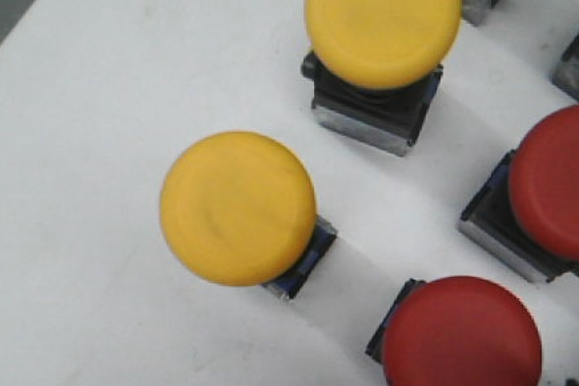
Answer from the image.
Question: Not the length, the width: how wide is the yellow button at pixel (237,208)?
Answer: 3.8 centimeters

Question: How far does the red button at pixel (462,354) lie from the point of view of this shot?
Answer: 15.4 centimeters

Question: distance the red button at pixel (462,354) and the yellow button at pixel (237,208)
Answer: 6.4 centimeters

